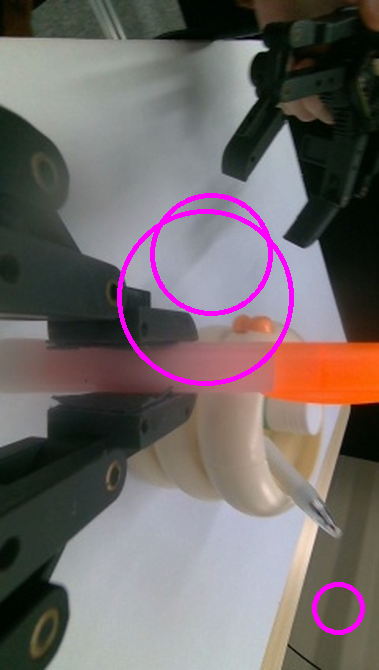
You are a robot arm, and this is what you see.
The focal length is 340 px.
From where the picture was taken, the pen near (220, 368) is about 8.6 cm away.
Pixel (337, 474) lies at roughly 161.0 cm from the camera.
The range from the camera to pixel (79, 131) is 20.3 cm.
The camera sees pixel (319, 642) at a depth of 115.4 cm.
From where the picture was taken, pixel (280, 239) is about 40.7 cm away.
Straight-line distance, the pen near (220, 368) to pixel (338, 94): 20.8 cm.
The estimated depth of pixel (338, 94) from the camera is 20.3 cm.
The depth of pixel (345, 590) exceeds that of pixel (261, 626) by 92.7 cm.
